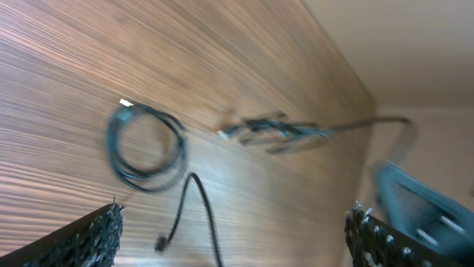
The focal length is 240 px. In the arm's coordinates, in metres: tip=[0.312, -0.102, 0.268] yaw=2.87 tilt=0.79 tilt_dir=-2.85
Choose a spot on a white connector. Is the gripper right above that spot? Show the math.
White connector: at (124, 102)
Going straight down, the gripper lands at: (93, 147)
Gap right in the picture ≈ 0.039 m
Gap up in the picture ≈ 0.060 m
Picture right, in the arm's axes = (cos(yaw), sin(yaw)) = (cos(2.87), sin(2.87)) = (-0.963, 0.268)
Picture up, in the arm's axes = (-sin(yaw), cos(yaw)) = (-0.268, -0.963)
Move = gap right * picture right + gap up * picture up = 0.039 * (-0.963, 0.268) + 0.060 * (-0.268, -0.963) = (-0.054, -0.047) m
New position = tip + move = (0.312, -0.102) + (-0.054, -0.047) = (0.258, -0.149) m
Distance to move = sqrt((-0.054)^2 + (-0.047)^2) = 0.072 m
Lined up (within 0.02 m)? 0.072 >= 0.02, so no
